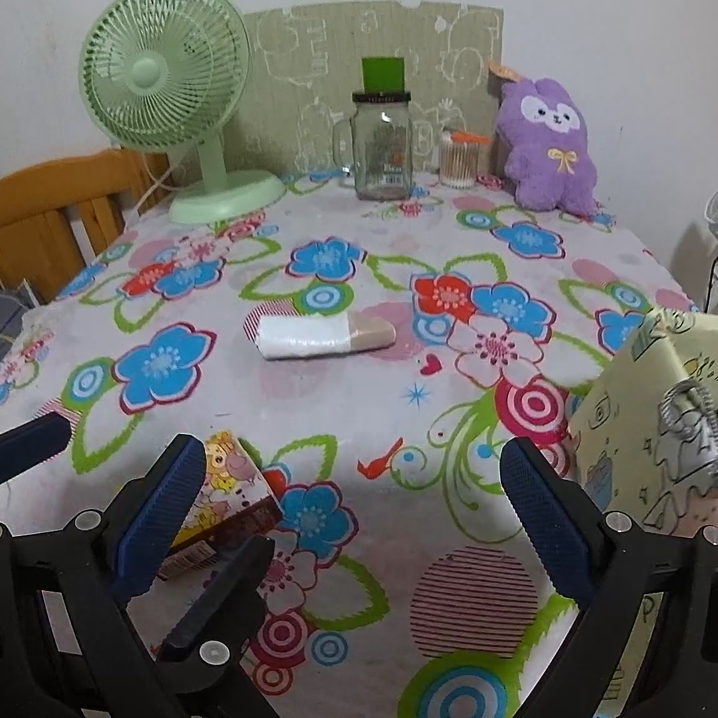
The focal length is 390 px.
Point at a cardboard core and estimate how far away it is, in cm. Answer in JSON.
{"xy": [372, 330], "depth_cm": 25.2}
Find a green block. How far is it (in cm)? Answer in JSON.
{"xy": [383, 73], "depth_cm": 37.8}
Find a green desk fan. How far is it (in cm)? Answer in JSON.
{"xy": [167, 92], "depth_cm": 31.6}
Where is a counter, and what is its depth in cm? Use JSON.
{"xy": [355, 405], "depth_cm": 22.7}
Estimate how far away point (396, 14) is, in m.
0.417
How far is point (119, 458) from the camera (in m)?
0.199
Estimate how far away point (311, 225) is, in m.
0.428
